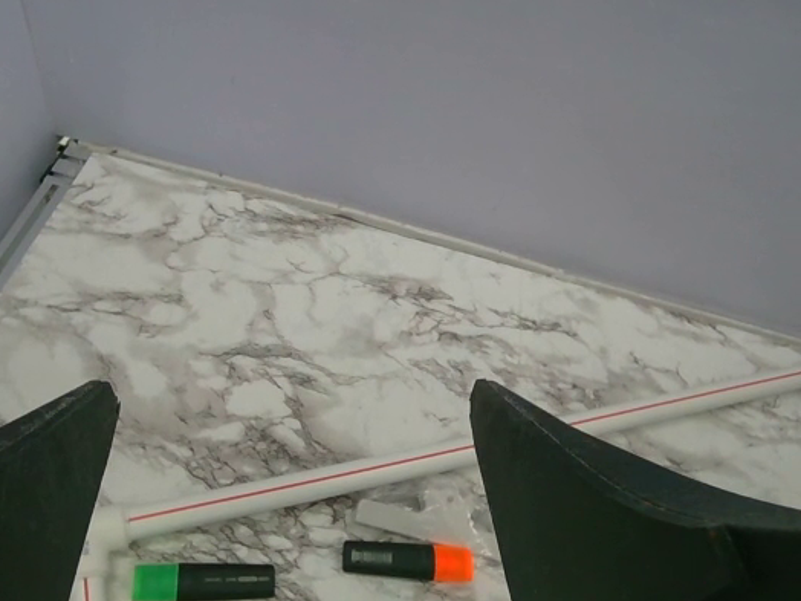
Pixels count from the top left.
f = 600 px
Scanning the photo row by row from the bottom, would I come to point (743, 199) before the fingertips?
No.

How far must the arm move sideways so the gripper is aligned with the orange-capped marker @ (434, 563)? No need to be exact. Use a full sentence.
I need to move sideways to line up with the orange-capped marker @ (434, 563), and the move is 98 mm to the right.

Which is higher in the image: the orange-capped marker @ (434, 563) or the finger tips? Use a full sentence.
In the image, the finger tips appear higher than the orange-capped marker @ (434, 563).

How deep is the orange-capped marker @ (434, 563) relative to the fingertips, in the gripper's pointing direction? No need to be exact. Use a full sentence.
The forward offset of the orange-capped marker @ (434, 563) from the gripper's fingertips along the gripper's axis is 75 mm.

